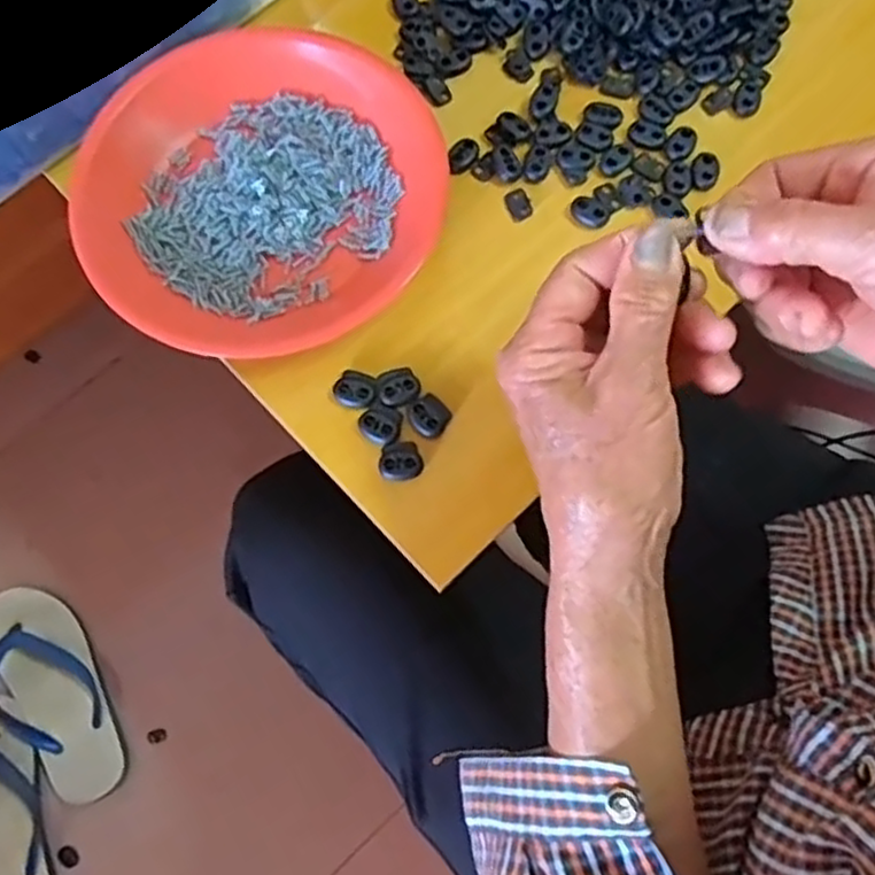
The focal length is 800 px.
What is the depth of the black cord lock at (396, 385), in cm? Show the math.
Opposite edges: (377, 387), (421, 387)
True size ≈ 2.3 cm
Size in the image = 421 − 377 = 44 px
Distance from the camera = focal length × true size ÷ size in the image = 800 × 2.3 ÷ 44 = 41.8 cm
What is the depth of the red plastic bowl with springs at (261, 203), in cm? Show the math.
Opposite edges: (69, 191), (448, 191)
True size ≈ 20.4 cm
Size in the image = 448 − 69 = 379 px
Distance from the camera = focal length × true size ÷ size in the image = 800 × 20.4 ÷ 379 = 43.1 cm
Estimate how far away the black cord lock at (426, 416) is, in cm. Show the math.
Opposite edges: (413, 401), (443, 432)
True size ≈ 2.2 cm
Size in the image = √((443 − 413)² + (432 − 401)²) = 43 px
Distance from the camera = focal length × true size ÷ size in the image = 800 × 2.2 ÷ 43 = 40.9 cm
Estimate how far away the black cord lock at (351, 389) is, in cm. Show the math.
Opposite edges: (331, 389), (377, 389)
True size ≈ 2.3 cm
Size in the image = 377 − 331 = 46 px
Distance from the camera = focal length × true size ÷ size in the image = 800 × 2.3 ÷ 46 = 40.0 cm
